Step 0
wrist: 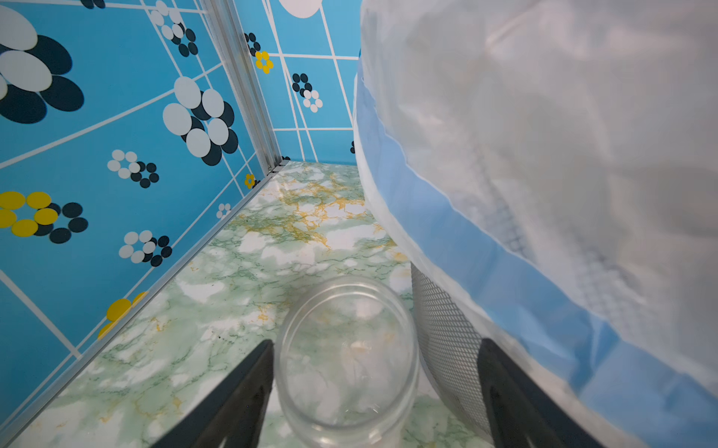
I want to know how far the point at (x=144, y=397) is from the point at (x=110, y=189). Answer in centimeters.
24.3 centimetres
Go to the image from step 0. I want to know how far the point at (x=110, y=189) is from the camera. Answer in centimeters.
32.4 centimetres
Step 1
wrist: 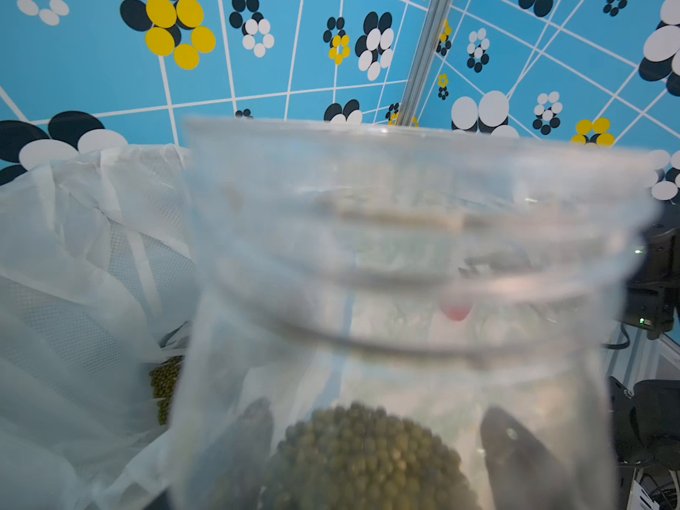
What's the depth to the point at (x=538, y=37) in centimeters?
53.5 centimetres
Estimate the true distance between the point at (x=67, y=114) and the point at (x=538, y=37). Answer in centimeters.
82.2 centimetres
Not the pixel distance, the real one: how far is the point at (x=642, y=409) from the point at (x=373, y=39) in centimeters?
78.5 centimetres
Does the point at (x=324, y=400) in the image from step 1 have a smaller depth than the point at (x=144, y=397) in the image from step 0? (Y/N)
Y
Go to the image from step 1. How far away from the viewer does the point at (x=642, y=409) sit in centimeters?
36.2 centimetres
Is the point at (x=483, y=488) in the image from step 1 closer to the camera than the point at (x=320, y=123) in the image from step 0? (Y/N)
Y
